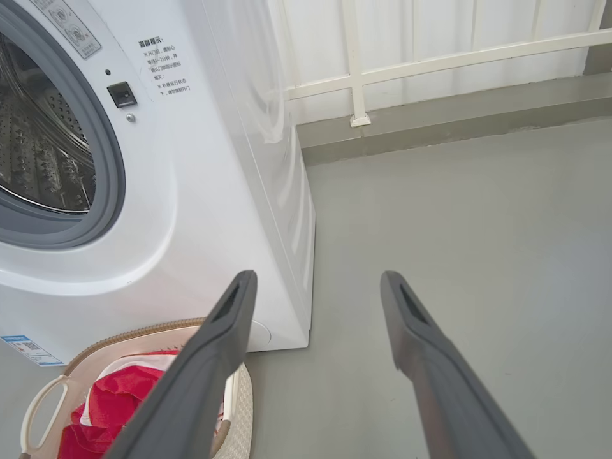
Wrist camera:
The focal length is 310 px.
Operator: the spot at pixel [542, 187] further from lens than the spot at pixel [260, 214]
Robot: yes
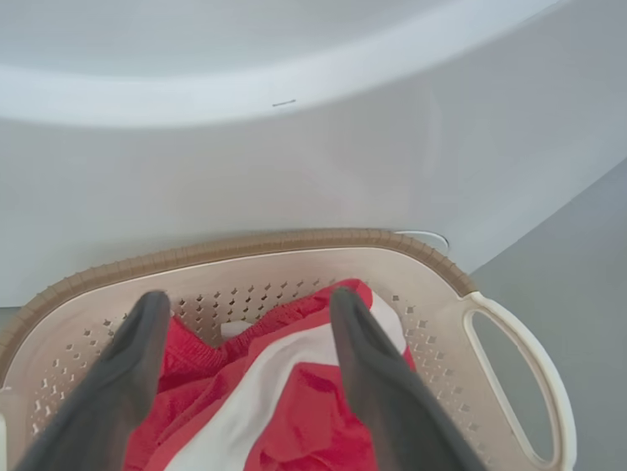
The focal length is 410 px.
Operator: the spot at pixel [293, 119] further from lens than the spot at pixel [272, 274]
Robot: no
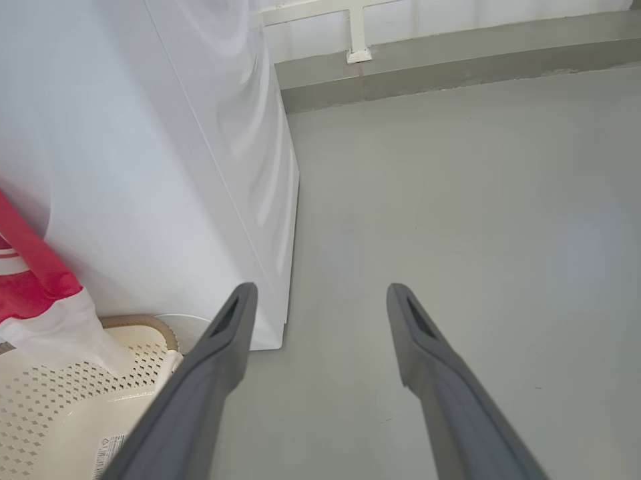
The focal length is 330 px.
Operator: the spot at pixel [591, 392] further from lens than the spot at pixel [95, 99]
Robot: yes
